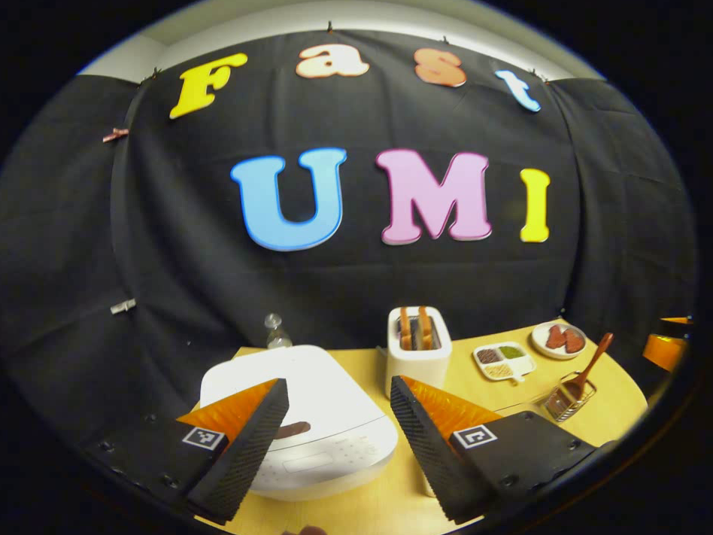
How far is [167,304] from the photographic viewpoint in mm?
612

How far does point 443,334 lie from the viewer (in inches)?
17.28

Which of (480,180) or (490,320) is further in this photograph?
(490,320)

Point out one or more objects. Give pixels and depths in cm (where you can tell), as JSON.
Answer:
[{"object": "white rice cooker", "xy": [310, 425]}, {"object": "wooden table", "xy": [377, 508]}, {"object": "wooden spoon", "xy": [592, 365]}, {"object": "toaster", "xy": [419, 350], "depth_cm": 41.8}, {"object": "chopstick holder", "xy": [569, 399]}]

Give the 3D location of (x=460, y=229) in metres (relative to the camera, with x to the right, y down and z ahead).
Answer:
(0.303, -0.126, 0.644)

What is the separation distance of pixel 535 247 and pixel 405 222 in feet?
1.62

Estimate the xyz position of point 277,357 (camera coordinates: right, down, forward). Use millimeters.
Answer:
(-140, 185, 388)

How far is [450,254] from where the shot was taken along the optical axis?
0.66m

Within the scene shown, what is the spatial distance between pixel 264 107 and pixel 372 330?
0.82 m

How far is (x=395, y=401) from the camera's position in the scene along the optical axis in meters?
0.12

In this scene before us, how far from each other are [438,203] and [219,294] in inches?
27.46

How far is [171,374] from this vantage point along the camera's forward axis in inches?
24.54

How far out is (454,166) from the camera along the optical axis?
596mm

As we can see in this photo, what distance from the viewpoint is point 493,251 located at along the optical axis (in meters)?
0.66

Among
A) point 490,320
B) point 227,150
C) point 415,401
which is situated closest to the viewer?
point 415,401

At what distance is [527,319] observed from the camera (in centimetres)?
70.4

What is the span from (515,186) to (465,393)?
690 mm

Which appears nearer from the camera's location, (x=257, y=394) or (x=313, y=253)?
(x=257, y=394)
